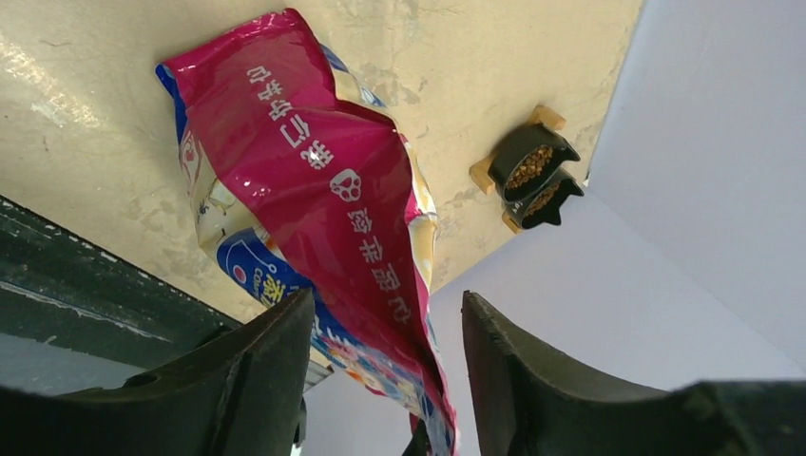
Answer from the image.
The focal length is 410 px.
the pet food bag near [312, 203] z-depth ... 21.5 centimetres
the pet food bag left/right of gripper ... Left
